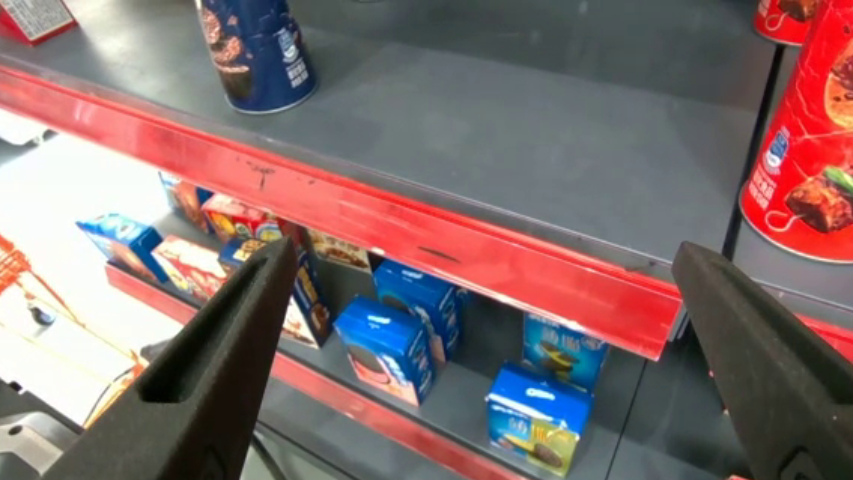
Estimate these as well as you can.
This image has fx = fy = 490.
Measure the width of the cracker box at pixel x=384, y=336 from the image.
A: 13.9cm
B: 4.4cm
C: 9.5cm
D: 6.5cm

A: 13.9cm

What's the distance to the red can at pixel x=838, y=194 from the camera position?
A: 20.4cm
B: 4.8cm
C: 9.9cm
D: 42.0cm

A: 20.4cm

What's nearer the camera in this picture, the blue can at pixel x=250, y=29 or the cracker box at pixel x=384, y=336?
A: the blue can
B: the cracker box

A: the blue can

